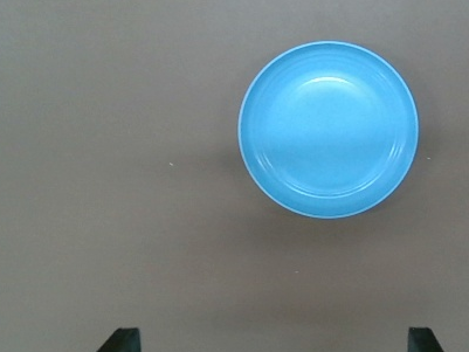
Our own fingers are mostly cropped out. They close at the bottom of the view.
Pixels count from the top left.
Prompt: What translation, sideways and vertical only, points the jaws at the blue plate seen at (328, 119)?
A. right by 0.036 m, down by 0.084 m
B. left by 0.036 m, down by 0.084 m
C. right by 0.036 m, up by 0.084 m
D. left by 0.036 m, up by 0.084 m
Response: C

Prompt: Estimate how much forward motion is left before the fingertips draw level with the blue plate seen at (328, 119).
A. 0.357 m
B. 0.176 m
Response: A

